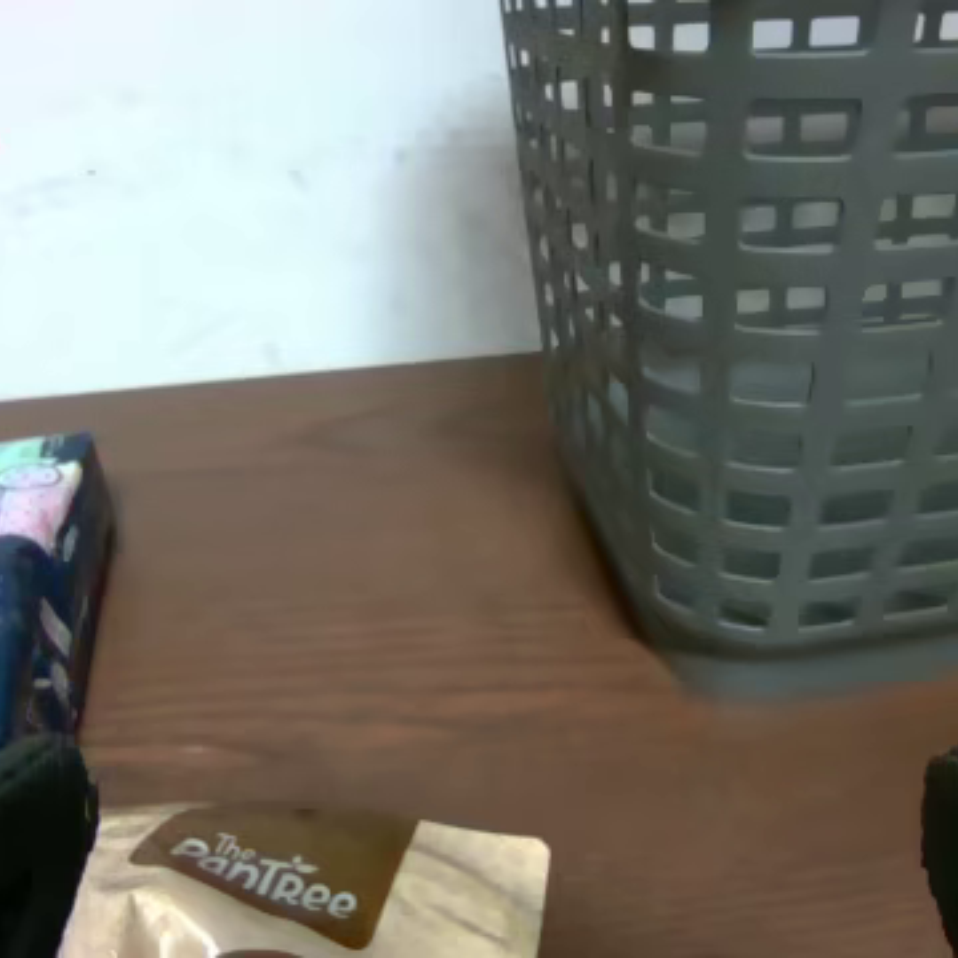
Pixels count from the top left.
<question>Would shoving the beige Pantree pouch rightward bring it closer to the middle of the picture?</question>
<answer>yes</answer>
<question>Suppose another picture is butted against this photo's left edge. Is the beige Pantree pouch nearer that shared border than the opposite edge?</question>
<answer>yes</answer>
